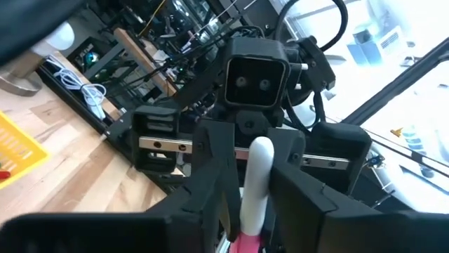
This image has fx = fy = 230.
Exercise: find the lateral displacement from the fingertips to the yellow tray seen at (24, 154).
0.281 m to the left

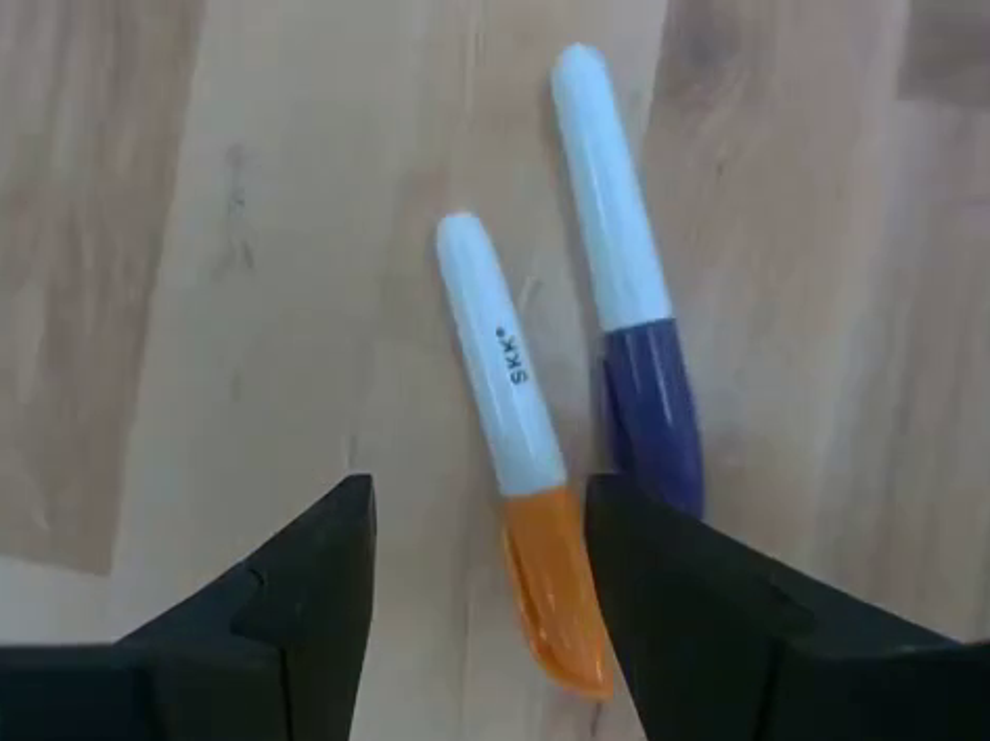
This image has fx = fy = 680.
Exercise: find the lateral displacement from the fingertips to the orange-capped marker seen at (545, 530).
0.012 m to the right

